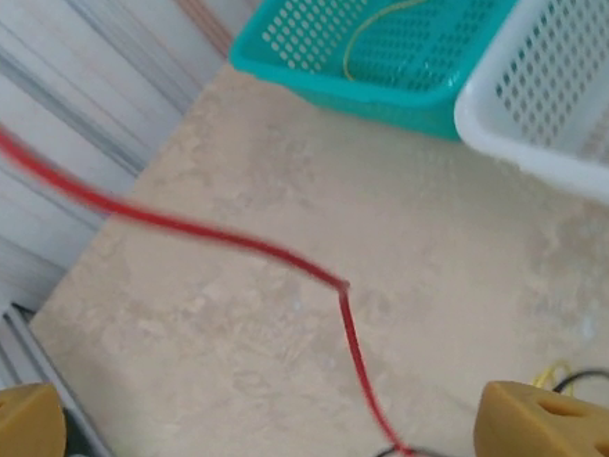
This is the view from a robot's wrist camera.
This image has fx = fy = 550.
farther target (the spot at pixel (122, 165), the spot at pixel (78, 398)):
The spot at pixel (122, 165).
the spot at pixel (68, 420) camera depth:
53.8 centimetres.
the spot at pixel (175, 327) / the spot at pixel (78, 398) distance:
13.8 centimetres.
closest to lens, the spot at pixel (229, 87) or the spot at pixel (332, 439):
The spot at pixel (332, 439).
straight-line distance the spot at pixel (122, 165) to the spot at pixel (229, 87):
19.4 centimetres.
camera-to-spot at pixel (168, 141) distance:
71.1 centimetres.
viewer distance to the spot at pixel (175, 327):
54.5 centimetres.
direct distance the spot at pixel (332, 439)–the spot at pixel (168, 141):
45.1 centimetres.
